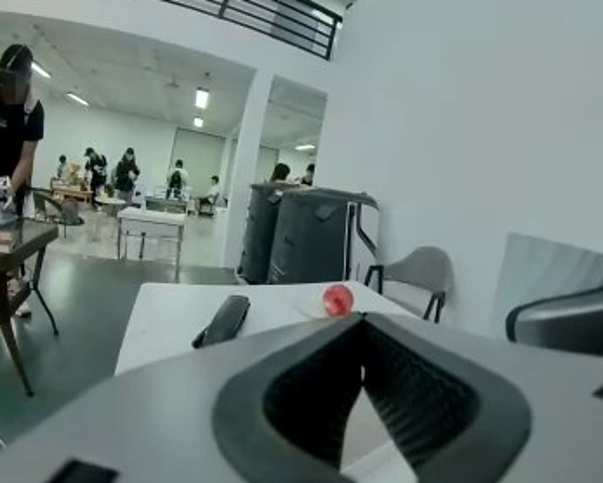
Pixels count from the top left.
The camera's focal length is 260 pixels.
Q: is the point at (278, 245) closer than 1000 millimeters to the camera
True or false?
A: false
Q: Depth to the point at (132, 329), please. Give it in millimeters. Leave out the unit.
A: 505
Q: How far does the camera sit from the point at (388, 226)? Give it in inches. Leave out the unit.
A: 78.2
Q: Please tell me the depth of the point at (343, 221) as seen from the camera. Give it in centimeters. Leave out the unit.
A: 167.9
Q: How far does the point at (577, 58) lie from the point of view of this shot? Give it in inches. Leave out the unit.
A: 25.6
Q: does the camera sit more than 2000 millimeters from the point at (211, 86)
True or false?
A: true
